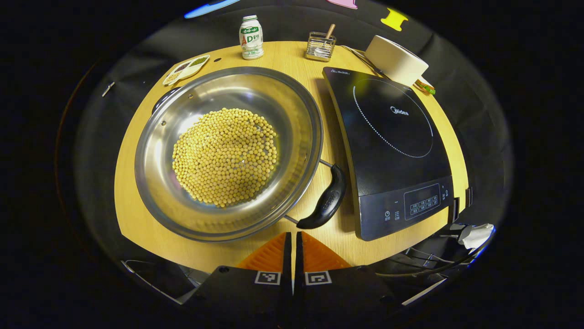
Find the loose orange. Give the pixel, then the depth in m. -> I can't spot any loose orange.
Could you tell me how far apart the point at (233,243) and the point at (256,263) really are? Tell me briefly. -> About 0.137 m.
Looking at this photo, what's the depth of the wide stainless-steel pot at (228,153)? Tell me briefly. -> Somewhere near 0.210 m.
